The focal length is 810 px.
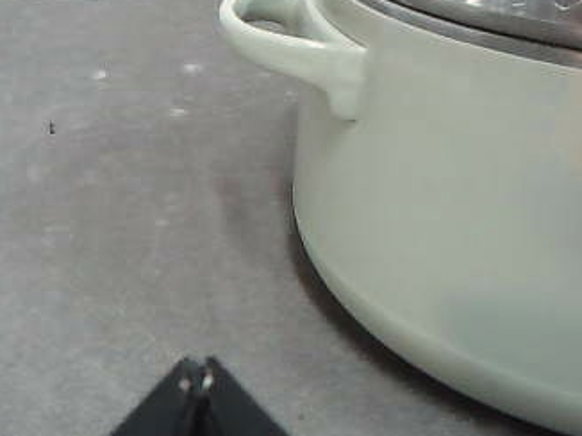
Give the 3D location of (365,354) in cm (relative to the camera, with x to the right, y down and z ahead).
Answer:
(2.8, 5.2, 31.4)

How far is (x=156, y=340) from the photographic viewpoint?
1.041 ft

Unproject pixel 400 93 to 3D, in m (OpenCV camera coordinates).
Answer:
(0.032, -0.036, 0.242)

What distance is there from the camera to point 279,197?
0.412 m

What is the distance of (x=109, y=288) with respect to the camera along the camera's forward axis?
0.345 meters

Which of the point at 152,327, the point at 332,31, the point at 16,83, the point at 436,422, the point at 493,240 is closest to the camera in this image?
the point at 493,240

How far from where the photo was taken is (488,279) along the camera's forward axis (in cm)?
24.3

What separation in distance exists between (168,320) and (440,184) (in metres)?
0.136

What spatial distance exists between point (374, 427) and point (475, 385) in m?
0.040

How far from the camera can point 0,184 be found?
1.372ft

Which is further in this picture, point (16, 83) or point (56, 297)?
point (16, 83)

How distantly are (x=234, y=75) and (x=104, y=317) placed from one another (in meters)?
0.261

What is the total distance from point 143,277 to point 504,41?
195 mm

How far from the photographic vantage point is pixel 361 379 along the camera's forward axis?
0.994 feet

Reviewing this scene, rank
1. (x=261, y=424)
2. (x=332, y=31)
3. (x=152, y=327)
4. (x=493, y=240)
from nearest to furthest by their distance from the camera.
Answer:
(x=261, y=424)
(x=493, y=240)
(x=332, y=31)
(x=152, y=327)

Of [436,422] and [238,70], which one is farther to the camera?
[238,70]

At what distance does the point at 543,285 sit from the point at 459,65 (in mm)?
65

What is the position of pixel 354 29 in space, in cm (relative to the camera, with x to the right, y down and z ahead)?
(1.9, -5.8, 25.5)

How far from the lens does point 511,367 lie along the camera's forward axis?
9.90 inches

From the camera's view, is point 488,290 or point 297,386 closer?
point 488,290

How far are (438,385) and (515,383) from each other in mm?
52

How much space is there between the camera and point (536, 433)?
0.935 feet

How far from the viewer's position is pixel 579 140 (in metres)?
0.212
